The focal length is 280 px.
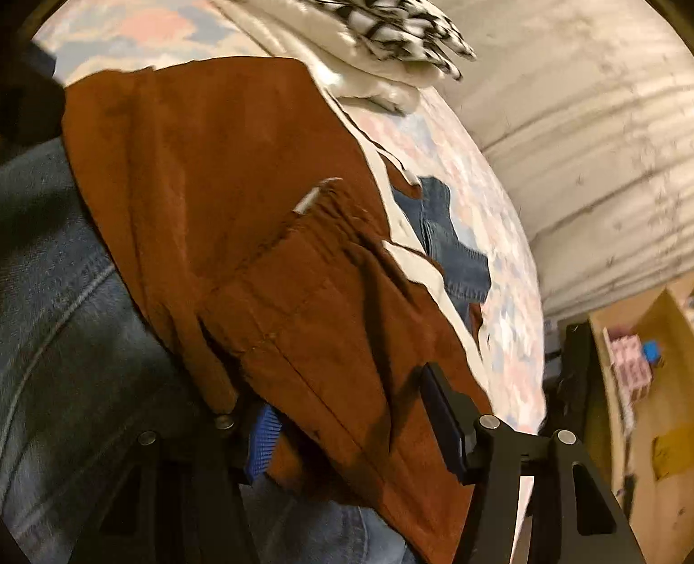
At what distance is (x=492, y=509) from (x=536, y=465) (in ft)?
0.10

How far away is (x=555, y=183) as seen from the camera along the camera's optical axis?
3.650 ft

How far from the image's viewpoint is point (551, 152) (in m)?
1.05

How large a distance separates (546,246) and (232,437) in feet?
5.49

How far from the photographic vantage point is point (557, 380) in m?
0.94

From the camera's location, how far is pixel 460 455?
65mm

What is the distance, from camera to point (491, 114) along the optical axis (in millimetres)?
1129

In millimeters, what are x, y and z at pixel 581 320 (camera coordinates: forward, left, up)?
(1101, -1269, -188)

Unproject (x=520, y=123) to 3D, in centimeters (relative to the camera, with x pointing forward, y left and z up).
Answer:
(106.9, -89.8, 83.4)

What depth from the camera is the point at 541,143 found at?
3.467ft

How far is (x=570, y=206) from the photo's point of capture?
3.645ft

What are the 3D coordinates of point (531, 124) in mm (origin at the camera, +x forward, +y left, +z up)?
(1037, -949, 823)

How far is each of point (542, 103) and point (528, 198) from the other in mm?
552

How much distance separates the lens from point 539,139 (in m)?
1.05

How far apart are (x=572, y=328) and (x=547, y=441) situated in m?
1.55

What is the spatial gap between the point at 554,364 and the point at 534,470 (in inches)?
54.67

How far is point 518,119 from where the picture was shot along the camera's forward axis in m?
1.07
